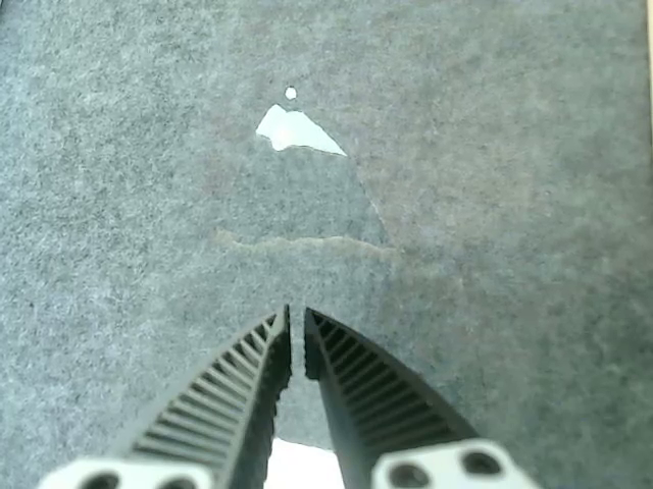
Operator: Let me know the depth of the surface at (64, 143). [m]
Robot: 0.227 meters.
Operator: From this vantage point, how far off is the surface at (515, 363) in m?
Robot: 0.150 meters.
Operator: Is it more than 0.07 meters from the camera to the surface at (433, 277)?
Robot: Yes.
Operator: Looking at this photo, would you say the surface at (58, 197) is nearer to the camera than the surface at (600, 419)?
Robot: No.
